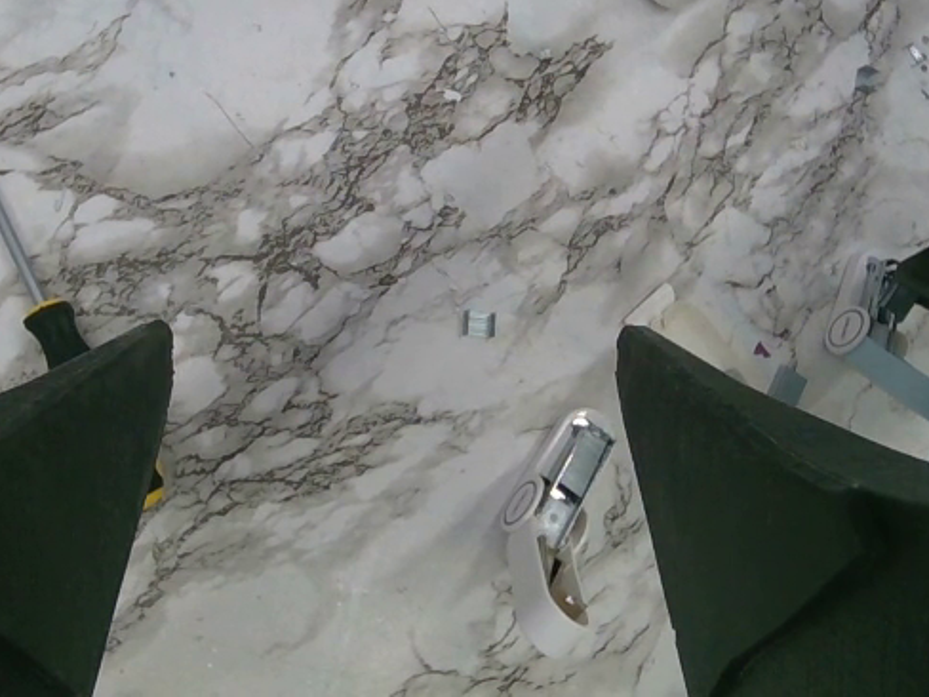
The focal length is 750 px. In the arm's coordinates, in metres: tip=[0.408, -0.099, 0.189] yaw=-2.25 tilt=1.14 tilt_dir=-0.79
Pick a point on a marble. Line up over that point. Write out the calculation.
Marble: at (313, 69)
Spot straight below the gripper: (312, 394)
Gap right in the picture ≈ -0.006 m
Gap up in the picture ≈ 0.144 m
Picture right, in the arm's axes = (cos(yaw), sin(yaw)) = (cos(-2.25), sin(-2.25)) = (-0.628, -0.778)
Picture up, in the arm's axes = (-sin(yaw), cos(yaw)) = (0.778, -0.628)
Move = gap right * picture right + gap up * picture up = -0.006 * (-0.628, -0.778) + 0.144 * (0.778, -0.628) = (0.116, -0.086) m
Target = tip + move = (0.408, -0.099) + (0.116, -0.086) = (0.524, -0.185) m
Length of the move = sqrt(0.116^2 + (-0.086)^2) = 0.144 m
Already lined up (within 0.02 m)? 0.144 >= 0.02, so no
